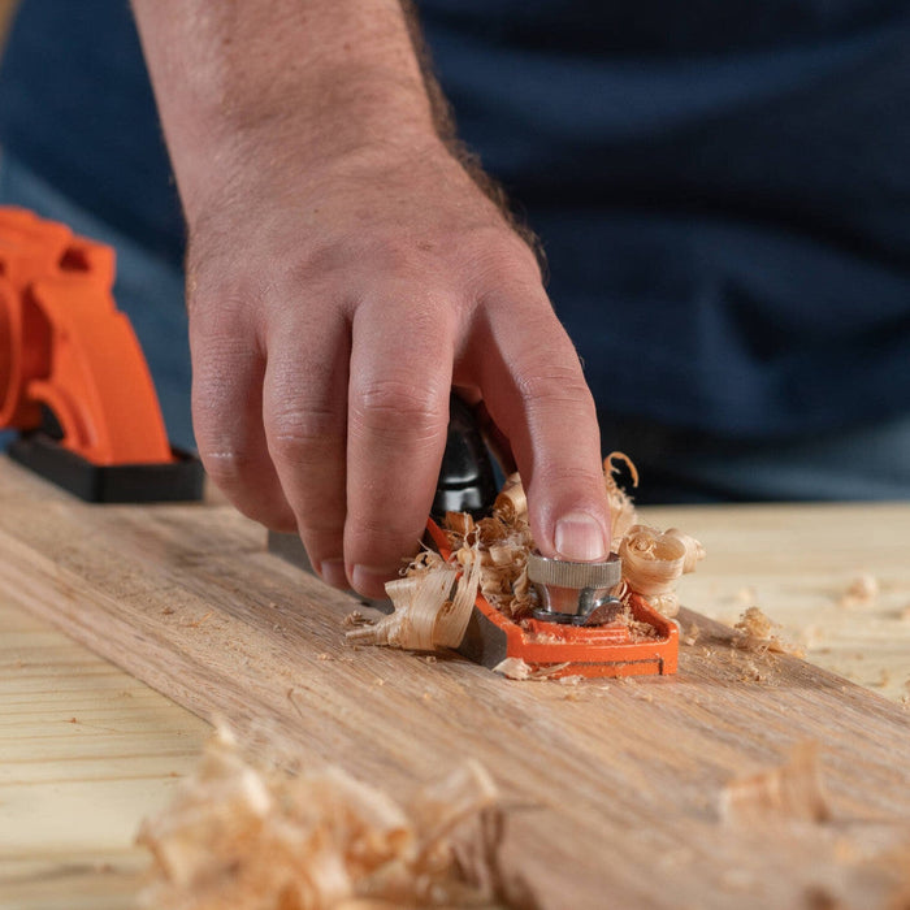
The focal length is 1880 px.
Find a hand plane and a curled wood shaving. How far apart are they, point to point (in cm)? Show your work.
Hand plane: pixel (558, 583), depth: about 48.1 cm
Curled wood shaving: pixel (425, 609), depth: about 49.1 cm
Gap in the image plane: about 3.5 cm
Depth gap = 49.1 - 48.1 = 1.0 cm
Distance = sqrt(gap in the image plane^2 + depth gap^2) = sqrt(3.5^2 + 1.0^2) = 3.6 cm
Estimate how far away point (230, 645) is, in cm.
49.8
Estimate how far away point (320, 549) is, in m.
0.528
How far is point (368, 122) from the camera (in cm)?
56.7
